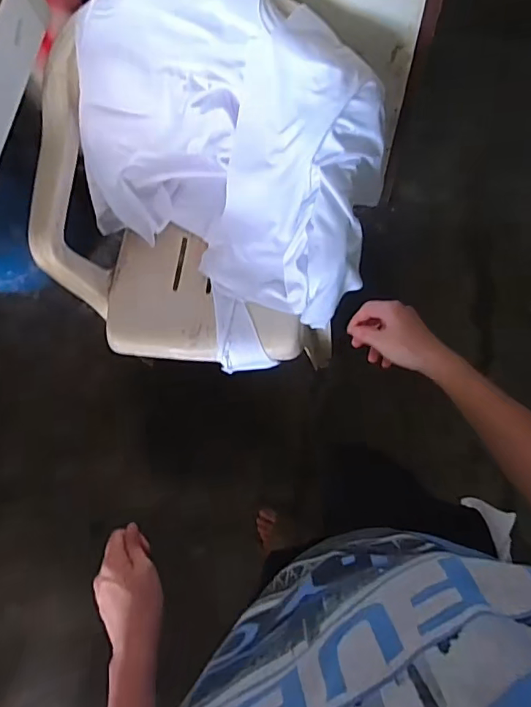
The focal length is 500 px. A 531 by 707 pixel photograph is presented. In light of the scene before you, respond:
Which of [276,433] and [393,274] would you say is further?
[393,274]

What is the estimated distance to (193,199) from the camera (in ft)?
3.400

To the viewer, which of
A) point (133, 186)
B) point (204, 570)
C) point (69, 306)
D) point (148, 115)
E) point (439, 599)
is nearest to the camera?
point (439, 599)

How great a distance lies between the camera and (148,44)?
76.2 centimetres

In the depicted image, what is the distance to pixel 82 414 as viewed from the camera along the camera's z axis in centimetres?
141.9

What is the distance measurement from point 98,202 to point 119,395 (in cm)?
56.8

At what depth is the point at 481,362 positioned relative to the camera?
1.403 metres

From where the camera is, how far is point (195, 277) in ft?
3.395

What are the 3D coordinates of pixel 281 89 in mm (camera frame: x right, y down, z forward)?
(26, -441, 777)

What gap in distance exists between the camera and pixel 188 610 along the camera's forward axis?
123.1 centimetres

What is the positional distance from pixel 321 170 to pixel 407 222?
2.376 ft

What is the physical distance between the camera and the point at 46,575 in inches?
53.92

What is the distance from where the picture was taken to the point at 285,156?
33.18 inches

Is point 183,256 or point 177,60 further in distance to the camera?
point 183,256

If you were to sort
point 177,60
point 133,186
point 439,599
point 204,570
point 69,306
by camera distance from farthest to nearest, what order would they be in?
1. point 69,306
2. point 204,570
3. point 133,186
4. point 177,60
5. point 439,599

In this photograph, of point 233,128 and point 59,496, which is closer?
point 233,128

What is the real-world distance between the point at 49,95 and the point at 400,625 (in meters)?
0.937

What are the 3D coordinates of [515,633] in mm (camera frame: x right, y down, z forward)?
(117, 128, 251)

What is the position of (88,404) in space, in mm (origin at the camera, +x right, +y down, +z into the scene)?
(-479, 127, 1417)

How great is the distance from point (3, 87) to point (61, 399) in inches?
34.65

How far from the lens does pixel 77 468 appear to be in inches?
55.61

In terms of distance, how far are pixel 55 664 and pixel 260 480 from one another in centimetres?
63.6

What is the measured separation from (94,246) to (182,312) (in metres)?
0.483
